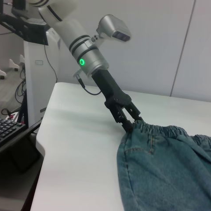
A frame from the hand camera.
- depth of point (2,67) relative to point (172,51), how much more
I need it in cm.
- About 245.4 cm further away.
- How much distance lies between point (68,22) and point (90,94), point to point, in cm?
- That's roughly 28.7 cm.
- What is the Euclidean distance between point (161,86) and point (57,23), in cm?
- Close to 47.7 cm.
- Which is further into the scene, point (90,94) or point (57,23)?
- Point (90,94) is deeper.
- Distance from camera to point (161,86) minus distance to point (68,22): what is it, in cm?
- 36.7 cm.
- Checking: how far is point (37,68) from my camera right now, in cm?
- I'd say 169.8 cm.
